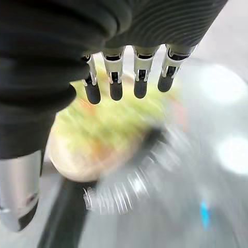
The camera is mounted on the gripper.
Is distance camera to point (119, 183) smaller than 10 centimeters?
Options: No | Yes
No

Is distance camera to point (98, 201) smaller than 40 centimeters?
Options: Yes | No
Yes

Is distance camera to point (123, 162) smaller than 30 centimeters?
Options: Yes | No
Yes

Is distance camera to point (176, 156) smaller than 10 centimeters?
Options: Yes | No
No

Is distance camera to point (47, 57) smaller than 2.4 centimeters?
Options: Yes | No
No

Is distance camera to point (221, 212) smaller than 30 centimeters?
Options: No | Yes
Yes

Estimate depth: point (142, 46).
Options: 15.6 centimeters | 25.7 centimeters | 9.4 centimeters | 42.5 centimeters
9.4 centimeters

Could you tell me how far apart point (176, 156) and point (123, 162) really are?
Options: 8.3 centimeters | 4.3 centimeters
8.3 centimeters

